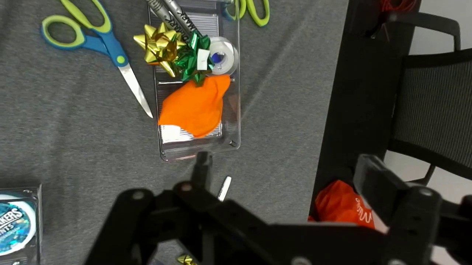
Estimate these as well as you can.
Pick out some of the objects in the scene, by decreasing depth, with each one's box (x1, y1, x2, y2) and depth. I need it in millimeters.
- orange cloth: [315, 180, 375, 229]; 1420 mm
- black mesh chair: [378, 12, 472, 185]; 919 mm
- clear plastic tray: [149, 0, 240, 161]; 449 mm
- clear tape roll: [209, 36, 239, 75]; 391 mm
- orange cloth: [158, 75, 230, 138]; 390 mm
- green and blue scissors: [41, 0, 153, 117]; 369 mm
- clear plastic container: [0, 181, 43, 265]; 332 mm
- green gift bow: [175, 31, 214, 87]; 330 mm
- gold gift bow: [133, 23, 186, 77]; 328 mm

